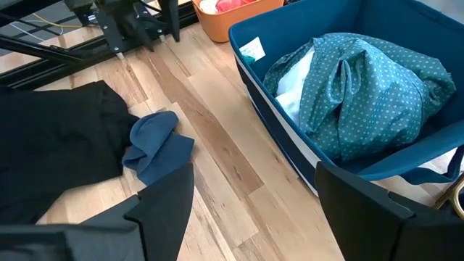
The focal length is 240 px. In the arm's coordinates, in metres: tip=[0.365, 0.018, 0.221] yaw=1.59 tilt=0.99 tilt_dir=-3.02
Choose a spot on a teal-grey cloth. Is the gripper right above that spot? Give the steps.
Teal-grey cloth: pixel (378, 87)
Where the gripper would land: (271, 252)
Gap right in the image ≈ 0.145 m
Gap up in the image ≈ 0.160 m
Image right, in the arm's axes = (cos(yaw), sin(yaw)) = (cos(1.59), sin(1.59)) = (-0.019, 1.000)
Image up, in the arm's axes = (-sin(yaw), cos(yaw)) = (-1.000, -0.019)
Move = gap right * image right + gap up * image up = 0.145 * (-0.019, 1.000) + 0.160 * (-1.000, -0.019) = (-0.163, 0.142) m
Goal = tip + move = (0.365, 0.018) + (-0.163, 0.142) = (0.202, 0.160) m
Length of the move = sqrt((-0.163)^2 + 0.142^2) = 0.216 m
Lined up (within 0.02 m)? 0.216 >= 0.02, so no
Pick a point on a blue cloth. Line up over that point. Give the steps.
Blue cloth: pixel (158, 152)
Where the gripper would land: (271, 252)
Gap right in the image ≈ -0.165 m
Gap up in the image ≈ 0.141 m
Image right, in the arm's axes = (cos(yaw), sin(yaw)) = (cos(1.59), sin(1.59)) = (-0.019, 1.000)
Image up, in the arm's axes = (-sin(yaw), cos(yaw)) = (-1.000, -0.019)
Move = gap right * image right + gap up * image up = -0.165 * (-0.019, 1.000) + 0.141 * (-1.000, -0.019) = (-0.138, -0.168) m
Goal = tip + move = (0.365, 0.018) + (-0.138, -0.168) = (0.227, -0.150) m
Length of the move = sqrt((-0.138)^2 + (-0.168)^2) = 0.217 m
Lined up before the move (within 0.02 m)? 0.217 >= 0.02, so no
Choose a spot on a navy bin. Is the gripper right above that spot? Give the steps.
Navy bin: pixel (399, 21)
Where the gripper would land: (271, 252)
Gap right in the image ≈ 0.238 m
Gap up in the image ≈ 0.319 m
Image right, in the arm's axes = (cos(yaw), sin(yaw)) = (cos(1.59), sin(1.59)) = (-0.019, 1.000)
Image up, in the arm's axes = (-sin(yaw), cos(yaw)) = (-1.000, -0.019)
Move = gap right * image right + gap up * image up = 0.238 * (-0.019, 1.000) + 0.319 * (-1.000, -0.019) = (-0.324, 0.232) m
Goal = tip + move = (0.365, 0.018) + (-0.324, 0.232) = (0.041, 0.250) m
Length of the move = sqrt((-0.324)^2 + 0.232^2) = 0.398 m
Lined up (within 0.02 m)? 0.398 >= 0.02, so no
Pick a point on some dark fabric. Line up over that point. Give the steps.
Dark fabric: pixel (65, 130)
Where the gripper would land: (271, 252)
Gap right in the image ≈ -0.314 m
Gap up in the image ≈ 0.172 m
Image right, in the arm's axes = (cos(yaw), sin(yaw)) = (cos(1.59), sin(1.59)) = (-0.019, 1.000)
Image up, in the arm's axes = (-sin(yaw), cos(yaw)) = (-1.000, -0.019)
Move = gap right * image right + gap up * image up = -0.314 * (-0.019, 1.000) + 0.172 * (-1.000, -0.019) = (-0.166, -0.317) m
Goal = tip + move = (0.365, 0.018) + (-0.166, -0.317) = (0.199, -0.299) m
Length of the move = sqrt((-0.166)^2 + (-0.317)^2) = 0.358 m
Lined up before the move (within 0.02 m)? 0.358 >= 0.02, so no
